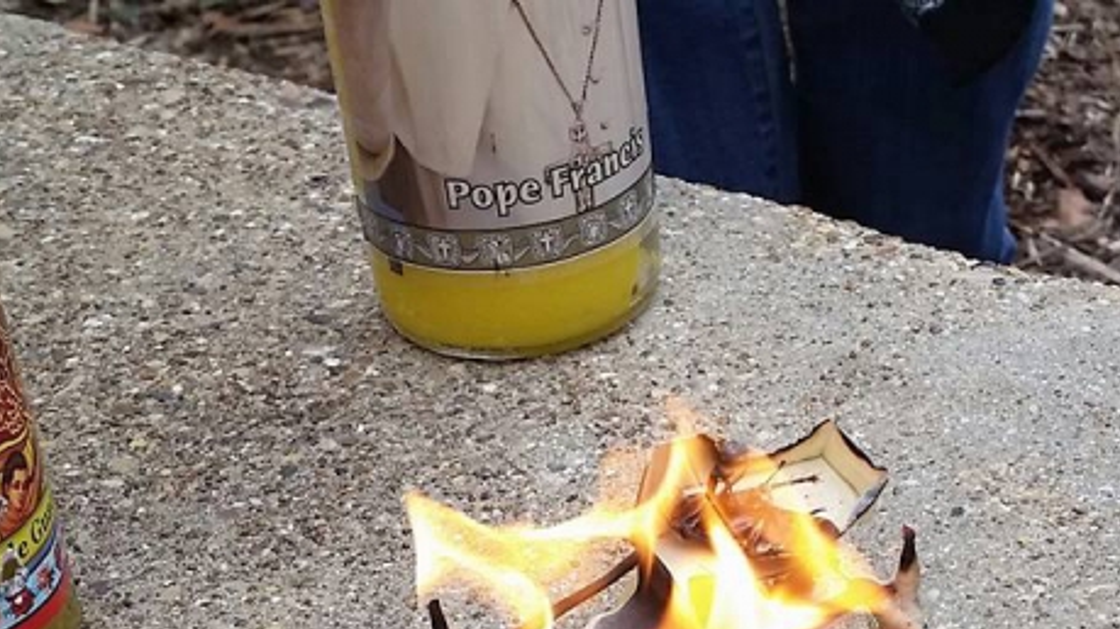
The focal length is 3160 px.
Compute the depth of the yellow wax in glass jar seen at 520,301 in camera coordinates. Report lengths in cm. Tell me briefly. Around 62.9 cm.
